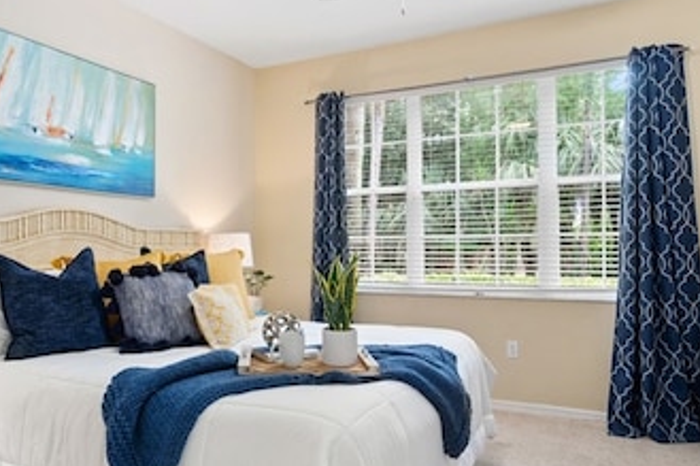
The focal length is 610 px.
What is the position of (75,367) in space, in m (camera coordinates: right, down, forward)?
(-1.04, 0.51, 2.17)

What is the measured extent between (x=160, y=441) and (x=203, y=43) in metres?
3.61

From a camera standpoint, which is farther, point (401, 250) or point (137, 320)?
point (401, 250)

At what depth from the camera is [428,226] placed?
4810 millimetres

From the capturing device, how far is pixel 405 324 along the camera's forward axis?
4774mm

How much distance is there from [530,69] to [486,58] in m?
0.32

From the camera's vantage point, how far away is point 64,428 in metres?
1.92

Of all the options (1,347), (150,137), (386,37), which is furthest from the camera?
(386,37)

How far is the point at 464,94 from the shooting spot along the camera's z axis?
4.71 meters

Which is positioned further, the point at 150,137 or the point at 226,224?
the point at 226,224

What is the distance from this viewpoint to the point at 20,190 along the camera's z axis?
119 inches

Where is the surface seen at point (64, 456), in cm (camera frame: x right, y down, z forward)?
(-96, 75, 191)

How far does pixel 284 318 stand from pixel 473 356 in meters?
1.05

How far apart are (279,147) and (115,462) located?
375cm

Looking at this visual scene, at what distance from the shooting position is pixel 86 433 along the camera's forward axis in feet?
6.18

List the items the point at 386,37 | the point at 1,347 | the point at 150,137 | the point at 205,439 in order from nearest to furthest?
the point at 205,439
the point at 1,347
the point at 150,137
the point at 386,37

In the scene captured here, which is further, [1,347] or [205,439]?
[1,347]

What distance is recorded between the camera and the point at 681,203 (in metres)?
4.03

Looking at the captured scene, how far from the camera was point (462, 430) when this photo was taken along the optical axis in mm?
2298

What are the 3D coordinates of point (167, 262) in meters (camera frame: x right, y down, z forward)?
(-1.02, 0.16, 3.26)

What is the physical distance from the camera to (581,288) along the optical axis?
4.38 m

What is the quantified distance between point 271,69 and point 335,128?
880 millimetres

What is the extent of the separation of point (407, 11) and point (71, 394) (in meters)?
3.35
